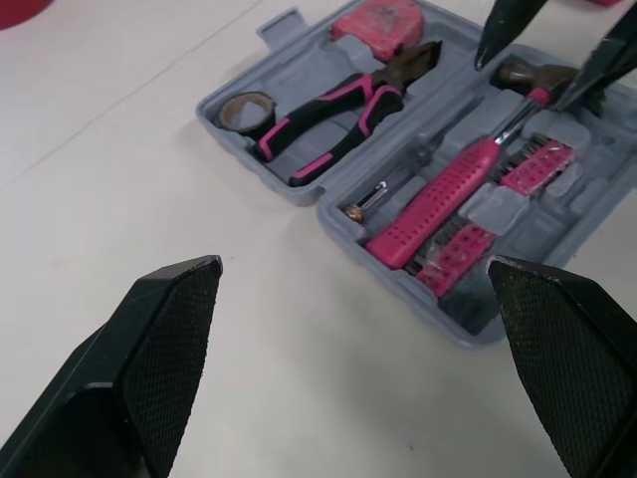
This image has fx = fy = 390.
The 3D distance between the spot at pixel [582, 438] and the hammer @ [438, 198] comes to six inches.
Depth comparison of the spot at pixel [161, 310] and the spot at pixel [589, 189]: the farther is the spot at pixel [589, 189].
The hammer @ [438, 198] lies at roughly nine inches from the camera.
